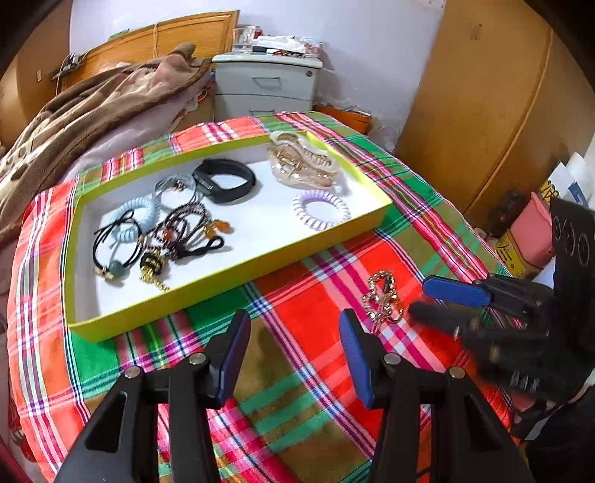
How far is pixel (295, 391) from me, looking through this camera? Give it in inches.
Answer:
About 4.9 in
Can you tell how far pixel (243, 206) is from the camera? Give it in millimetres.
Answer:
About 205 mm
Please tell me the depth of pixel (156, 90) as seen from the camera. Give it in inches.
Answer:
About 18.5 in
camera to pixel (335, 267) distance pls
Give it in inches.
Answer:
About 7.2 in
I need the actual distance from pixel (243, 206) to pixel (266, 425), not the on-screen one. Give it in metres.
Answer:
About 0.178 m
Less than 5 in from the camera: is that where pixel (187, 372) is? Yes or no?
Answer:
Yes
